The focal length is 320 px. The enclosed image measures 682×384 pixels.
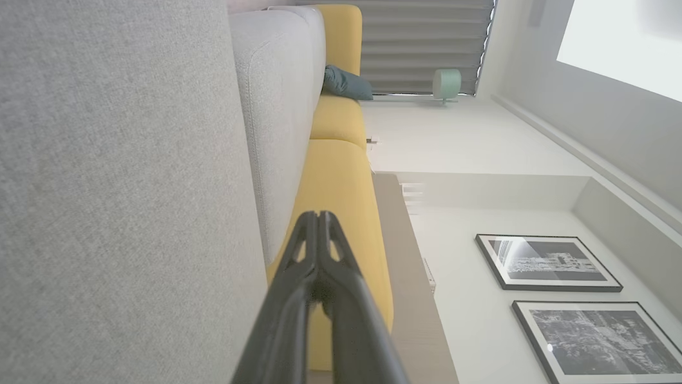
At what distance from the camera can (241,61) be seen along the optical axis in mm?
557

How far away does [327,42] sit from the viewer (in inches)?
101.98

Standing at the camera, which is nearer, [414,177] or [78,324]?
[78,324]

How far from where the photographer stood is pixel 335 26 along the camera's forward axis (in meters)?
2.57

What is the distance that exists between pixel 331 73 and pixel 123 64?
2.40m

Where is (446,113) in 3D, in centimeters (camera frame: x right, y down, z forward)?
(105.9, -79.8, 326.8)

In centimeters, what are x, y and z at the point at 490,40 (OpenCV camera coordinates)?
(157.7, -160.9, 342.6)

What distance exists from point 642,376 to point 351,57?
2.53m

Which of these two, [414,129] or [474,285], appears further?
[414,129]

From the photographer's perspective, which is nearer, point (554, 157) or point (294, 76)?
point (294, 76)

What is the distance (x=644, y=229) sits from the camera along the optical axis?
1.68 meters

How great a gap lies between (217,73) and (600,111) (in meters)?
2.88

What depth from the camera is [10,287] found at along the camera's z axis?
0.354 ft

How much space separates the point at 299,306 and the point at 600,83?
10.027 ft

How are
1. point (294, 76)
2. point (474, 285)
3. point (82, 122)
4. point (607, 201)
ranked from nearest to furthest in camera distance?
1. point (82, 122)
2. point (294, 76)
3. point (474, 285)
4. point (607, 201)

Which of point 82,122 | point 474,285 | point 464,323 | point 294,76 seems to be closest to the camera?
point 82,122

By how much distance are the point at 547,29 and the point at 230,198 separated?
357.1 centimetres

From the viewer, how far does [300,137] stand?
1024mm

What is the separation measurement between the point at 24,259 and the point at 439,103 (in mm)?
3791

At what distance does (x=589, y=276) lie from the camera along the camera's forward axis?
5.446 feet

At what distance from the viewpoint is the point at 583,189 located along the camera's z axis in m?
2.16

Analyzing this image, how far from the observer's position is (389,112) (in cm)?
324.0

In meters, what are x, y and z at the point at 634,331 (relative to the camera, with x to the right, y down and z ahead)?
(1.255, 0.597, 1.373)
